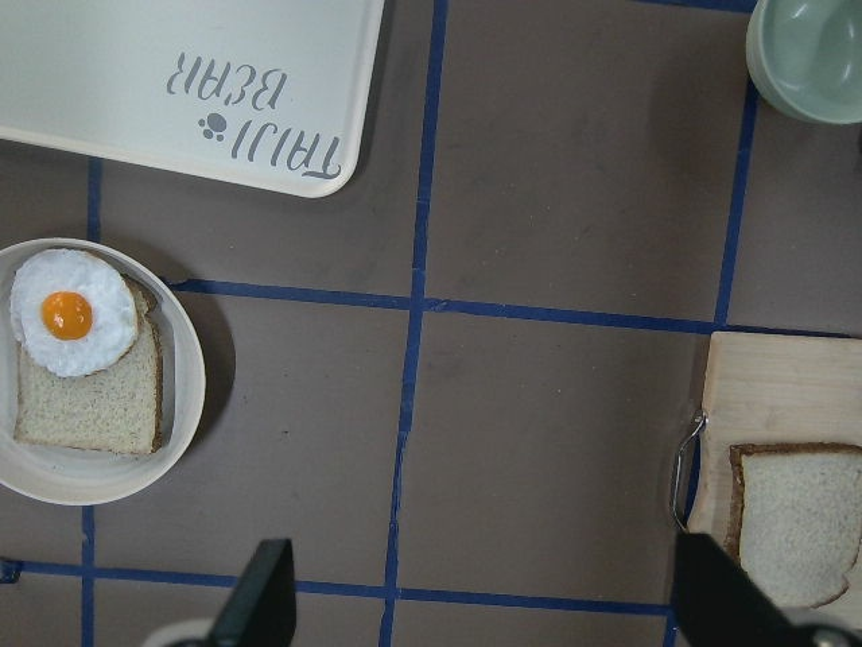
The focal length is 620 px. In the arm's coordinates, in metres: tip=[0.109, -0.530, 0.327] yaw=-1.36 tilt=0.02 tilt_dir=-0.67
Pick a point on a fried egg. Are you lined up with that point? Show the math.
Fried egg: pixel (70, 302)
Where the gripper would land: (443, 364)
Error right in the image ≈ -0.266 m
Error up in the image ≈ 0.056 m
Image right, in the arm's axes = (cos(yaw), sin(yaw)) = (cos(-1.36), sin(-1.36)) = (0.209, -0.978)
Image up, in the arm's axes = (-sin(yaw), cos(yaw)) = (0.978, 0.209)
Move = error right · image right + error up · image up = -0.266 · (0.209, -0.978) + 0.056 · (0.978, 0.209) = (-0.001, 0.272) m
Goal = tip + move = (0.109, -0.530) + (-0.001, 0.272) = (0.108, -0.258) m
Distance to move = √((-0.001)² + 0.272²) = 0.272 m
Lined up (within 0.02 m)? 0.272 ≥ 0.02, so no
